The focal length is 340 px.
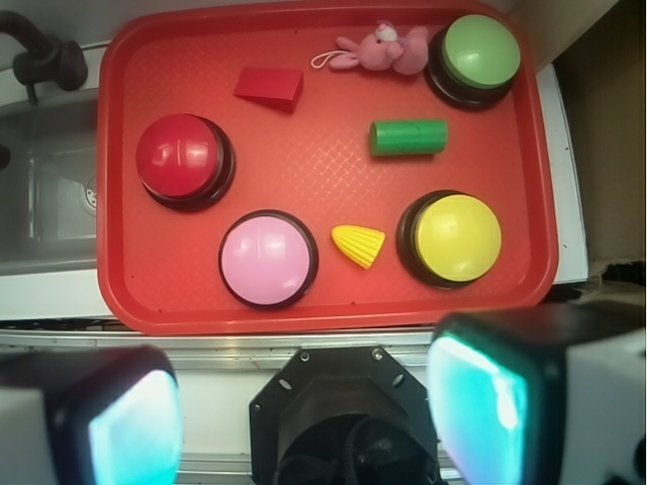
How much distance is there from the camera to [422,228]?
27.4 cm

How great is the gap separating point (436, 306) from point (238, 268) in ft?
0.581

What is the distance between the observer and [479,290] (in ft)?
0.991

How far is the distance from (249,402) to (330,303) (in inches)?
4.44

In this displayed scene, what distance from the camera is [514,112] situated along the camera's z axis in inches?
12.44

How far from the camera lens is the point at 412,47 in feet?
0.964

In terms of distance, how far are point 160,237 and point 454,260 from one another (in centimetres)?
25.6

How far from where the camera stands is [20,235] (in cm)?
30.1

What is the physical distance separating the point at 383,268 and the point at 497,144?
6.51 inches

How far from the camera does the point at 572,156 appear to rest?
0.318 m

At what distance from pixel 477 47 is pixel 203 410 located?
1.336ft

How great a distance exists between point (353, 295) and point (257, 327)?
89 mm

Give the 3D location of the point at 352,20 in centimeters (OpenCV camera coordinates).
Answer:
(4.4, -22.2, 31.5)

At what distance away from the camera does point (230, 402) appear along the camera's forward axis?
0.954 ft

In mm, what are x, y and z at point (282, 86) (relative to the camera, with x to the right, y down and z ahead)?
(-23, -147, 300)

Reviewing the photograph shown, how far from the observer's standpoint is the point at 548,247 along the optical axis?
29.2 cm

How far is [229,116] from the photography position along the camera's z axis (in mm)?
311

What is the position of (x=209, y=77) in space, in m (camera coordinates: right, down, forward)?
(-0.094, -0.163, 0.313)
